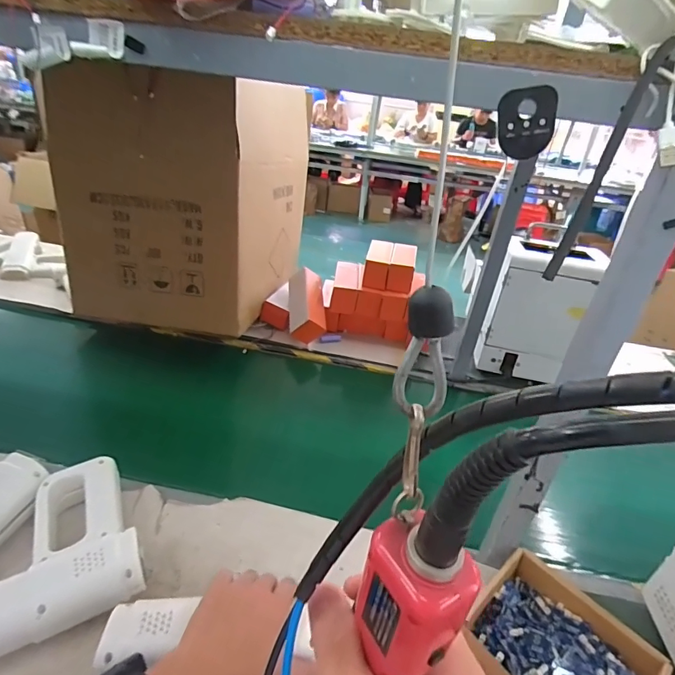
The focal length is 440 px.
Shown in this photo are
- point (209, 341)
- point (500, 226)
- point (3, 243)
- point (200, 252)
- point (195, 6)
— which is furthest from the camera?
point (3, 243)

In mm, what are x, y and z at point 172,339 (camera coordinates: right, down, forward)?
(-369, 4, 982)

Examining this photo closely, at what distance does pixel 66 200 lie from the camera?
0.910 m

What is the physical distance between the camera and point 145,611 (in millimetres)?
428

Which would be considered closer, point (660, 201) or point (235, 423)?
point (660, 201)

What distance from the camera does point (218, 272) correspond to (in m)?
0.887

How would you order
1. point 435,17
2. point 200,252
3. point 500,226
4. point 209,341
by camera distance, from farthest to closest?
point 209,341, point 200,252, point 500,226, point 435,17

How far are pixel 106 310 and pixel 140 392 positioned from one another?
0.674 feet

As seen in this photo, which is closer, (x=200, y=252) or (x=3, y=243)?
(x=200, y=252)

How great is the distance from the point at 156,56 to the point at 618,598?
2.629 feet

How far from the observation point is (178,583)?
1.663 feet

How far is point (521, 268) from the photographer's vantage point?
875 mm

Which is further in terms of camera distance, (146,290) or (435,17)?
(146,290)

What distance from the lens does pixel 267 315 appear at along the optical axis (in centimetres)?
105.3

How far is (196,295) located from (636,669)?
87.3 centimetres

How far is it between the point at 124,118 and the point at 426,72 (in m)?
0.667

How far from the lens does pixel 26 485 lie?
539 mm

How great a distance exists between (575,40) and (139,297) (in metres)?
0.900

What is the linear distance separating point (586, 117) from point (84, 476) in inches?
26.28

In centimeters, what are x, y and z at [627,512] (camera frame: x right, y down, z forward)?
(82.8, 50.0, 125.7)

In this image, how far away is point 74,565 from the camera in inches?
17.95

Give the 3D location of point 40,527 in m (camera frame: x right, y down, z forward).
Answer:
(-0.337, 0.216, 0.499)

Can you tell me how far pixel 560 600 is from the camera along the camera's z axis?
513mm
